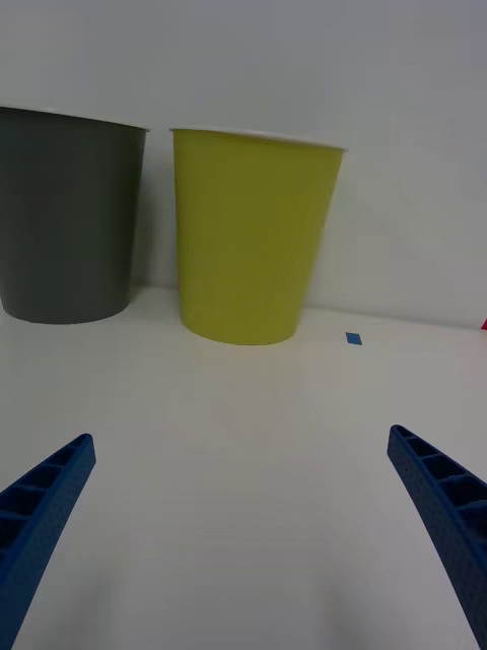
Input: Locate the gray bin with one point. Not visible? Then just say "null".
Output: 70,230
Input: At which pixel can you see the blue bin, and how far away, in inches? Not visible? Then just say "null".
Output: null
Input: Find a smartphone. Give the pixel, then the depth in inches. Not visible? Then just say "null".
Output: null
